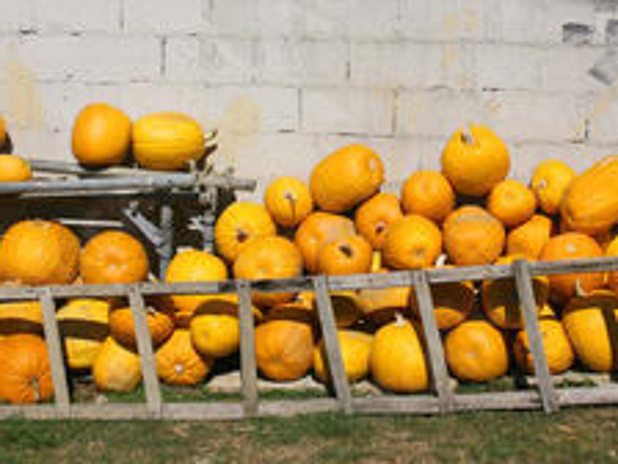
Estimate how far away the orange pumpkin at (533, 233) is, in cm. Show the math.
Edges: (507, 234), (552, 234)
Actual span ≈ 30.9 cm
Span in pixels = 552 - 507 = 45 px
Focal length ≈ 870 px
Depth = focal length * actual span / span in pixels = 870 * 30.9 / 45 = 597.4 cm
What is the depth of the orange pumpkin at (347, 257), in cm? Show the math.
Edges: (314, 256), (373, 253)
Actual span ≈ 38.2 cm
Span in pixels = sqrt((373 - 314)^2 + (256 - 253)^2) = 59 px
Depth = focal length * actual span / span in pixels = 870 * 38.2 / 59 = 563.3 cm
